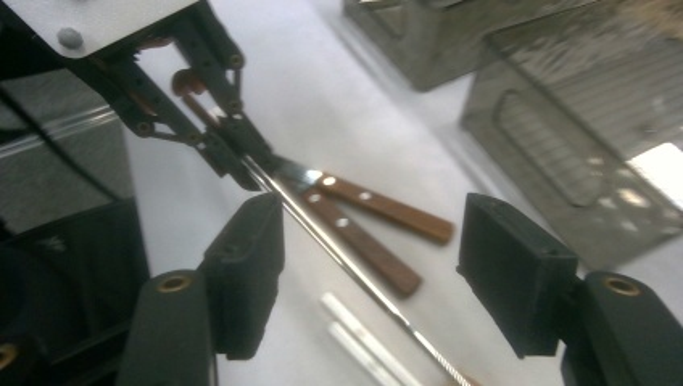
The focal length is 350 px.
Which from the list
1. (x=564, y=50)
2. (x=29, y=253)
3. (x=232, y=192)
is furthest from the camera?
(x=29, y=253)

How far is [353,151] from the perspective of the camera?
272 millimetres

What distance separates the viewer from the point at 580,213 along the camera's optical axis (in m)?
0.20

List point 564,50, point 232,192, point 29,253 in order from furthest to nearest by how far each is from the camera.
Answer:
point 29,253
point 564,50
point 232,192

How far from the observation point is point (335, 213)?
231mm

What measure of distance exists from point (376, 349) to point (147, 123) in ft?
0.55

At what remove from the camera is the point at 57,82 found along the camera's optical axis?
50.06 inches

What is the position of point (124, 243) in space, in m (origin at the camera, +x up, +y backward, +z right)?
(-0.044, -0.307, -0.191)

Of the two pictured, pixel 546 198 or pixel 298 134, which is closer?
pixel 546 198

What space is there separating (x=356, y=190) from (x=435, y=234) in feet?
0.19

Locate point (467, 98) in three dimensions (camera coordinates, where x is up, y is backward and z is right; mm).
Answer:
(71, -263, 95)

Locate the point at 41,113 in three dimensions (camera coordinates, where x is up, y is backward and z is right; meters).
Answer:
(0.275, -1.191, -1.028)

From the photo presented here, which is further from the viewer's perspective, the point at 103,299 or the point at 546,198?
the point at 103,299

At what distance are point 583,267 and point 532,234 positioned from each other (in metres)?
0.18

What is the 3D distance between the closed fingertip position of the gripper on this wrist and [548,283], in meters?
0.06

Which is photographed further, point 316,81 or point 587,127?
point 316,81

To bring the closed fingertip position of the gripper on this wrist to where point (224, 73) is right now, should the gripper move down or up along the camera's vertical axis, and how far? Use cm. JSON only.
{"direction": "up", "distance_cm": 6.9}

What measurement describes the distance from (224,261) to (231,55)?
14.1 centimetres

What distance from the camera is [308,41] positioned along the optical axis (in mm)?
347

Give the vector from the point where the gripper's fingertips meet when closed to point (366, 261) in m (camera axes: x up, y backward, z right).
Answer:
(-0.036, -0.105, 0.007)

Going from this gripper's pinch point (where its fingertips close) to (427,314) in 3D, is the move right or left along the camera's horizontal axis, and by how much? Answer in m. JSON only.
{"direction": "right", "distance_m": 0.042}

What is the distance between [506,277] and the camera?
7.9 cm

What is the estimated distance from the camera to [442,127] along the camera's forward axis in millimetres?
284

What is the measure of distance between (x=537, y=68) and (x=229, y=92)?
0.788 ft

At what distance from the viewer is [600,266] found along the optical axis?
0.675ft

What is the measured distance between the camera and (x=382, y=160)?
0.27m

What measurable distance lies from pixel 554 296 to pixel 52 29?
186 mm
